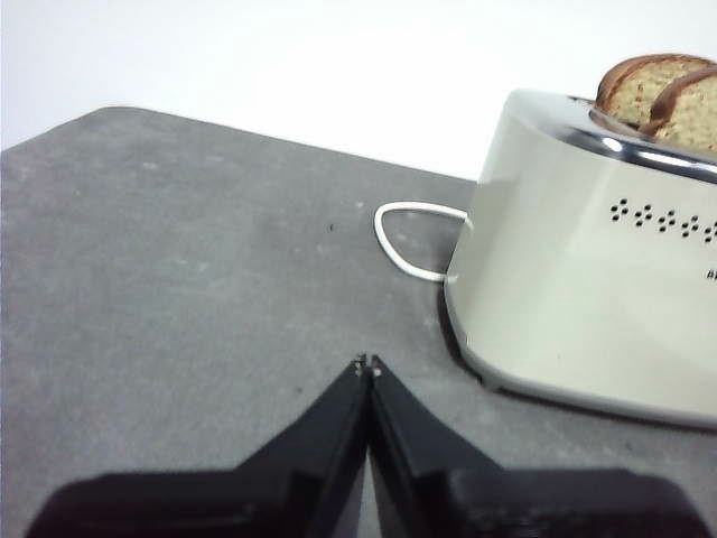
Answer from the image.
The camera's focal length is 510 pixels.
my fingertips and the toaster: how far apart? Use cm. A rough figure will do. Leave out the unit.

21

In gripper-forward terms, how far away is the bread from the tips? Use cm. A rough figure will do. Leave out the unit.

25

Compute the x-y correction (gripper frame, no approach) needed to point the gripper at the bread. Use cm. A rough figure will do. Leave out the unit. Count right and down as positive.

22, -5

